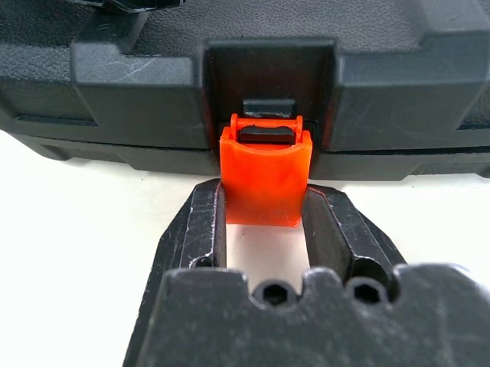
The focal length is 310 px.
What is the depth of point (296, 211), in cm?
10.1
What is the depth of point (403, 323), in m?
0.05
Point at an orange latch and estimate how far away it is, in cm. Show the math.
Position in the image: (264, 179)
Edges: (220, 168), (309, 172)
Size in pixels = sqrt((309 - 220)**2 + (172 - 168)**2) = 89 px
Physical size ~ 2.7 cm
Distance from the camera = focal length * physical size / size in pixels = 310 * 2.7 / 89 = 9.4 cm
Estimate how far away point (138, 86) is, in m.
0.08
